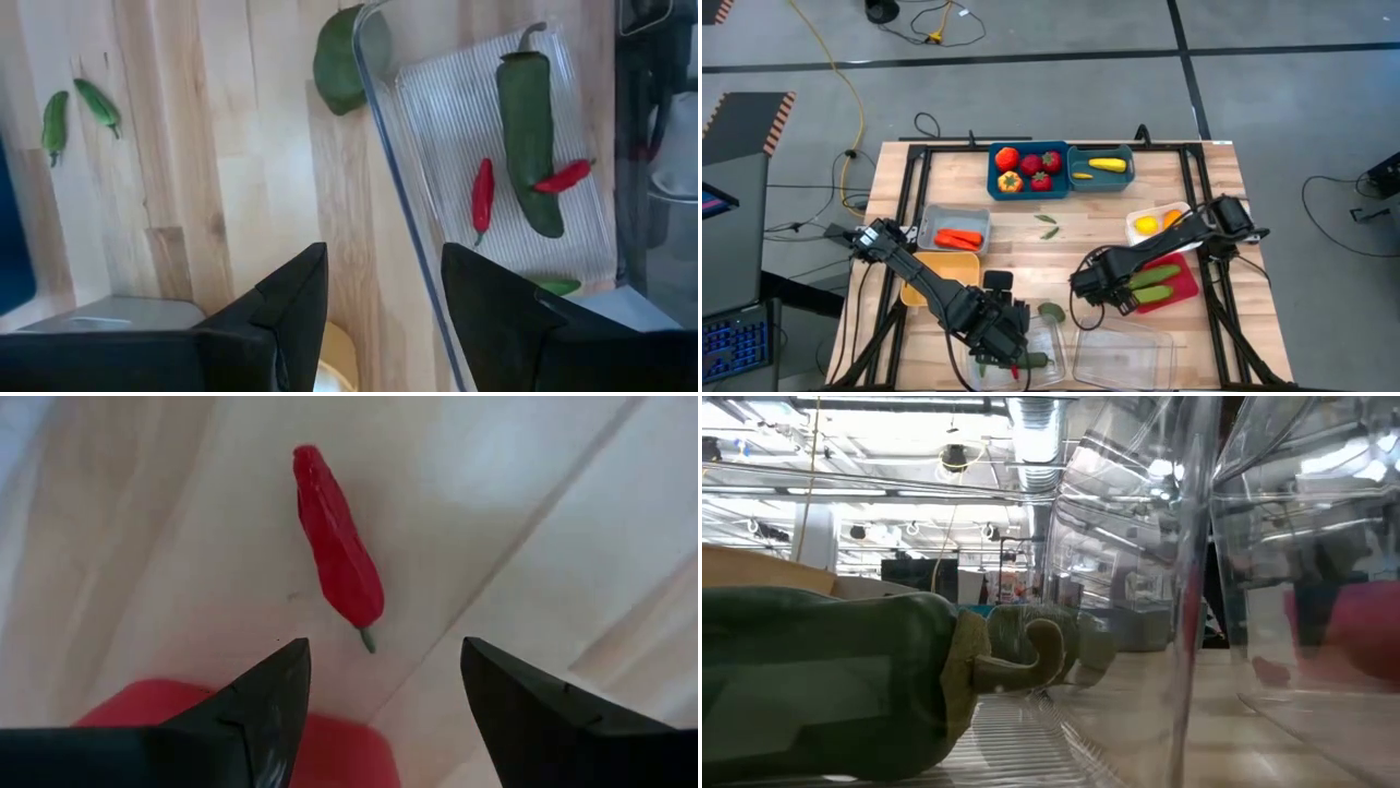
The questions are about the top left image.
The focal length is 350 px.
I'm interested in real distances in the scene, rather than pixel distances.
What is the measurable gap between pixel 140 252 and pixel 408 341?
265 millimetres

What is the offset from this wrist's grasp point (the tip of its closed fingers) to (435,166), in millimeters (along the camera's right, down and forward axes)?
(57, -46, 175)

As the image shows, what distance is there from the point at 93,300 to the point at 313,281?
1.242ft

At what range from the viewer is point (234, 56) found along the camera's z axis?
11.69 inches

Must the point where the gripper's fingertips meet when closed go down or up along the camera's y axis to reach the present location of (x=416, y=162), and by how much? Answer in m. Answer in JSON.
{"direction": "up", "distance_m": 0.049}

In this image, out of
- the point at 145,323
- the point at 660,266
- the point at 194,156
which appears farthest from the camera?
the point at 194,156

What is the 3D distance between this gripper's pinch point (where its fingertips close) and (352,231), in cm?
19.4

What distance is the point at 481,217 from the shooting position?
10.86 inches

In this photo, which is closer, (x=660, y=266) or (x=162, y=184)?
(x=660, y=266)

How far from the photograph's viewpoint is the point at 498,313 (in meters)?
0.072

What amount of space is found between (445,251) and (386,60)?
215 mm

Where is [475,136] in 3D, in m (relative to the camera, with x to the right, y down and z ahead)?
(0.096, -0.050, 0.276)

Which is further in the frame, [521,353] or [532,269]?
[532,269]

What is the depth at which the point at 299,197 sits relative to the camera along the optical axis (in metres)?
0.306

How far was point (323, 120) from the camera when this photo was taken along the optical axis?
29.4cm

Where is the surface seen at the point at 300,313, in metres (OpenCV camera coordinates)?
(-0.011, 0.023, 0.073)

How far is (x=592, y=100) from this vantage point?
0.849 ft

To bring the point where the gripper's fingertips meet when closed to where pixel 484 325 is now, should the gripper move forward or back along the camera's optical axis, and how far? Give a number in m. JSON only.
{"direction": "back", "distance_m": 0.031}

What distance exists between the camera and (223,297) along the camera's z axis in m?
0.330

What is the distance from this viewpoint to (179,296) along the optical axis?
1.107 ft

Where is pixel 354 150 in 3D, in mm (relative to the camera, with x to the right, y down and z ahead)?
(2, -42, 293)

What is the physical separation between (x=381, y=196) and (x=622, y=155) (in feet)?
0.598

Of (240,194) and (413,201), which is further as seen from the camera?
(240,194)

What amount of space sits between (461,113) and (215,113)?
20.7 centimetres

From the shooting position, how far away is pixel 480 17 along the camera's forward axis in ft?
0.865

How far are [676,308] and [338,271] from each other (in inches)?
9.30

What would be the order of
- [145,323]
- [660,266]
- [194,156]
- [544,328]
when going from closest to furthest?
[544,328] → [660,266] → [145,323] → [194,156]
